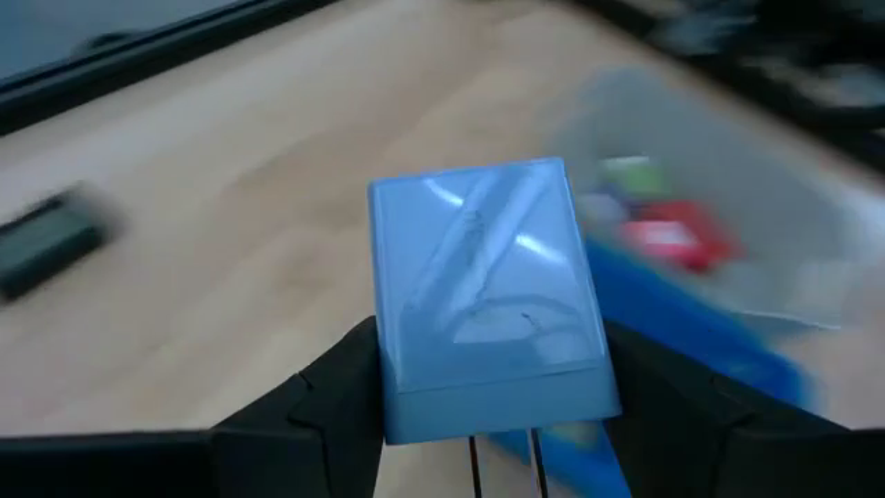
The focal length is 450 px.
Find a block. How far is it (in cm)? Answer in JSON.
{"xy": [483, 299], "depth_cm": 9.0}
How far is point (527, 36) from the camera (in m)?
0.483
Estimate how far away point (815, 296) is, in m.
0.283
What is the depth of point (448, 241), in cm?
9.5
